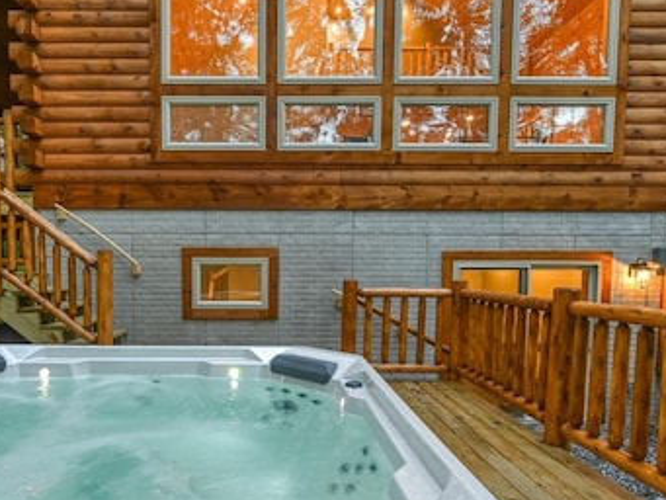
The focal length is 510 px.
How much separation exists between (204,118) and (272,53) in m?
0.92

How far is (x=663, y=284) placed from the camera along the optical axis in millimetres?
5629

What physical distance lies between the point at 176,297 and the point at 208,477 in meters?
3.37

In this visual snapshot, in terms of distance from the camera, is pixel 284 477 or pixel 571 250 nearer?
pixel 284 477

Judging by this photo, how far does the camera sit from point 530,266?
5557 millimetres

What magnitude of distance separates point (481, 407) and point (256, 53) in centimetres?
392

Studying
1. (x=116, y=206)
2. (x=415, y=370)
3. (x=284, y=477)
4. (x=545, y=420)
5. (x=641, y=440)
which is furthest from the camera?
(x=116, y=206)

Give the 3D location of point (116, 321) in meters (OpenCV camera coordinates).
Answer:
(-2.23, 0.73, 4.96)

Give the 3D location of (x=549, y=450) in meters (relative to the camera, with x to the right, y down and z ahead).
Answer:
(1.09, 1.04, 2.71)

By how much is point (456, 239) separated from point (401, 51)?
1930mm

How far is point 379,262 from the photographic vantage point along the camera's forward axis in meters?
5.32

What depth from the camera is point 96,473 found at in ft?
6.18

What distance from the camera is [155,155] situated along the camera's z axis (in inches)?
200

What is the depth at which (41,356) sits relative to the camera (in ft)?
9.74

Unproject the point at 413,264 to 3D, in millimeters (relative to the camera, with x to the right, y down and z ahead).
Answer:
(769, 176, 5372)

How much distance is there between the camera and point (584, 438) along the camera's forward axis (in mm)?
2662

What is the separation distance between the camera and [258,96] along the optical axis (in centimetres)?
526

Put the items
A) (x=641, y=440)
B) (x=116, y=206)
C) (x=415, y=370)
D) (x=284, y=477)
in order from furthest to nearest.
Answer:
(x=116, y=206)
(x=415, y=370)
(x=641, y=440)
(x=284, y=477)

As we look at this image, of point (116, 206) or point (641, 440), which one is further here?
point (116, 206)

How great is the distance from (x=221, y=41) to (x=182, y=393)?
3.78 m

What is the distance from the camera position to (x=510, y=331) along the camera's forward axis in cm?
360

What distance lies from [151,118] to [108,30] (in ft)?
3.16
